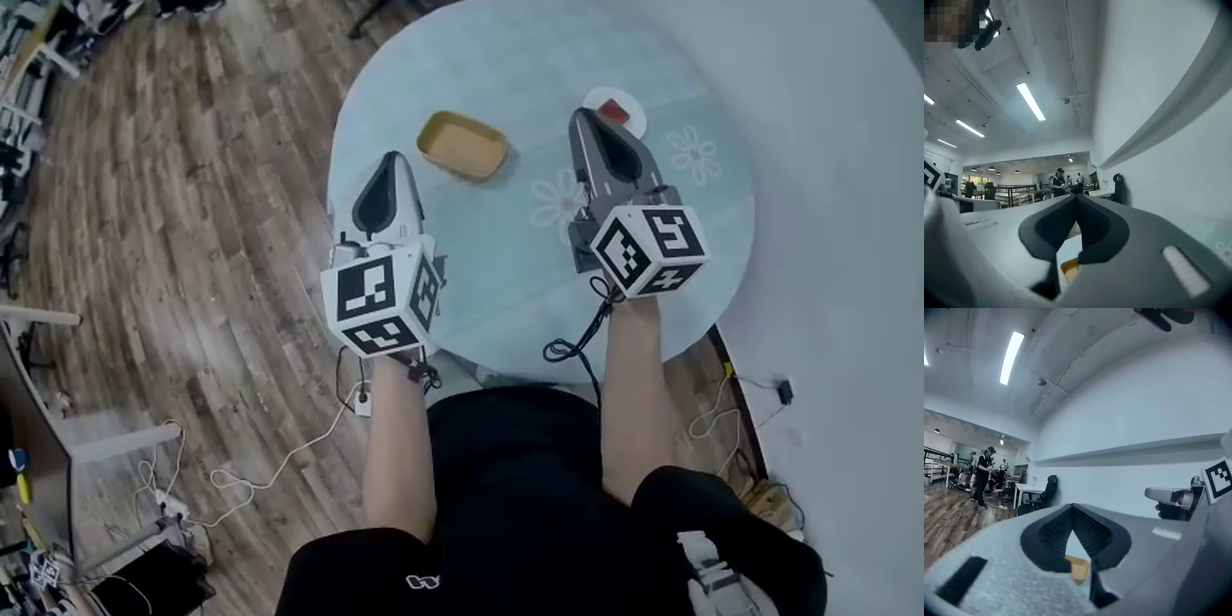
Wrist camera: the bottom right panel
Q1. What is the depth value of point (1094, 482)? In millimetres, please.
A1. 1162 millimetres

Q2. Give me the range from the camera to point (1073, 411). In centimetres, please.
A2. 162.2 centimetres

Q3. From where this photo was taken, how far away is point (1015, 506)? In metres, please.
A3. 2.001 metres

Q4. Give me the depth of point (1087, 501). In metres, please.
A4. 1.156 metres

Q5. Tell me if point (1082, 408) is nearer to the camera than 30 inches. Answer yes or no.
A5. no

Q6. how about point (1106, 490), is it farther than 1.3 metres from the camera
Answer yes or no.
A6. no

